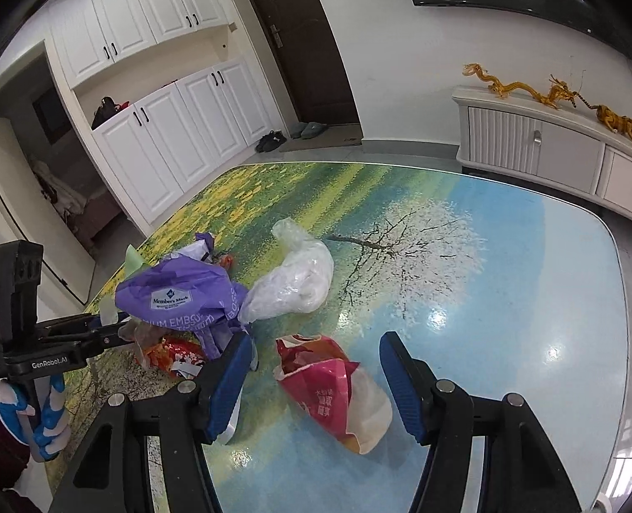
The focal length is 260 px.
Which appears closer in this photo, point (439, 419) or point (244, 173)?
point (439, 419)

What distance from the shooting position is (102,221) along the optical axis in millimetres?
2373

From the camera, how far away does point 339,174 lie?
0.293 metres

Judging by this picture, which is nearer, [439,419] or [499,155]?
[439,419]

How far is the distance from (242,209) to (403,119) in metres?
1.218

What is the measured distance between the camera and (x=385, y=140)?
1312 millimetres

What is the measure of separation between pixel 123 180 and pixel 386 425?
1921 mm

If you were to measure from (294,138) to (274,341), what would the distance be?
226.4 cm

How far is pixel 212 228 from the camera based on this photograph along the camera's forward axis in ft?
0.985

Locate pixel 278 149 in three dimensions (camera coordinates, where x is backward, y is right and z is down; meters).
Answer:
(-2.048, -0.322, -0.925)

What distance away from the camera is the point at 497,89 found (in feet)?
2.086

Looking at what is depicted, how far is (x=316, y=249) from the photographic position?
0.164 meters

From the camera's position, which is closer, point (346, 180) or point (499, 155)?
point (346, 180)

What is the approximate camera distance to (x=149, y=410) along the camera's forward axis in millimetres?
60

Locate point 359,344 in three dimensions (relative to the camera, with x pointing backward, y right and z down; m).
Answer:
(-0.138, 0.025, 0.050)

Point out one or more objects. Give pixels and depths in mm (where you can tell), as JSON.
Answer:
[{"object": "clear bag", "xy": [295, 282]}, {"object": "white TV cabinet", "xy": [549, 149]}, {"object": "dark door", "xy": [312, 57], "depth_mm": 1673}]

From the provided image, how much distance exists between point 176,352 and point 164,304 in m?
0.050

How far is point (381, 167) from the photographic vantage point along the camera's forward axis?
0.277 m
